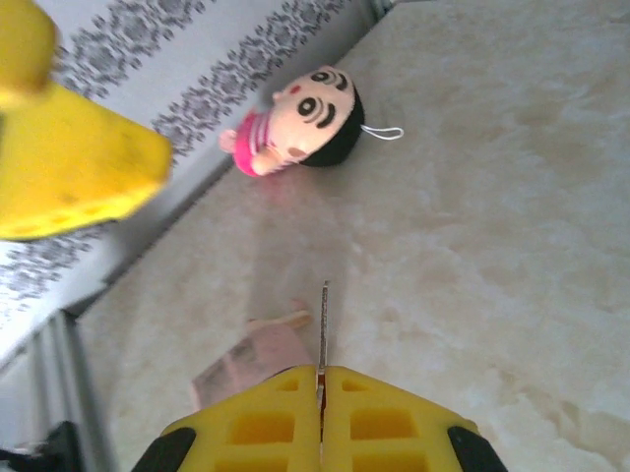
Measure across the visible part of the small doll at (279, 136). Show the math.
Physical size: about 17.0 cm
Edges: (233, 156), (360, 102)
Size in pixels = sqrt((360 - 233)^2 + (156 - 102)^2) = 138 px
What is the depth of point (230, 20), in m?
0.567
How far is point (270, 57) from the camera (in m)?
0.624
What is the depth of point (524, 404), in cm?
23.5
